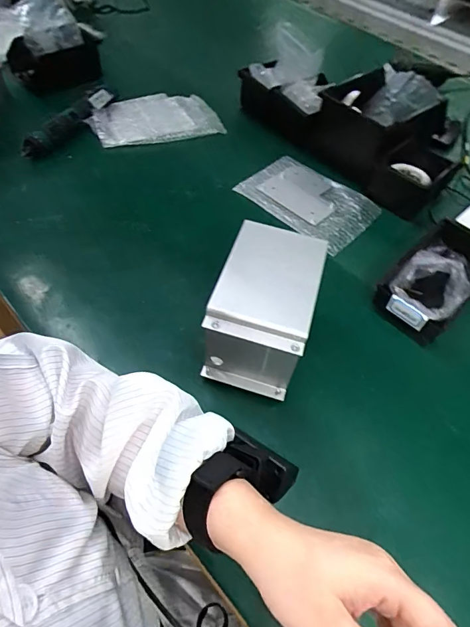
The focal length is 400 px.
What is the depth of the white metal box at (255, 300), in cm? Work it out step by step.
Edges: (283, 228), (236, 388)
Real size parallel to the image plane ≈ 20.0 cm
Apparent size = √((283 - 236)² + (388 - 228)²) = 167 px
Depth = focal length × real size / apparent size = 400 × 20.0 / 167 = 47.9 cm
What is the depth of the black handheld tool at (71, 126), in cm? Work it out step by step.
Edges: (23, 155), (111, 92)
Real size parallel to the image plane ≈ 19.5 cm
Apparent size = √((111 - 23)² + (155 - 92)²) = 108 px
Depth = focal length × real size / apparent size = 400 × 19.5 / 108 = 72.2 cm
